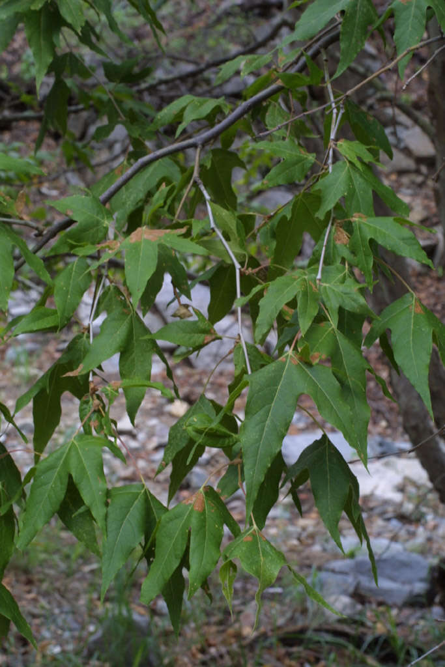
Camera-to-green leaf @ (266, 421) range? [metres] Leave out the unit.

0.99

Let me check the distance from the green leaf @ (266, 421) to the point at (346, 368). [metres] Leave out the unit.

0.12

If I'm looking through this camera, how far away is the point at (277, 120)? [metres] Leave out the unit.

1.39

Calculate the distance from the point at (174, 112) to the point at (277, 120). [metres] Leave out the unit.

0.14

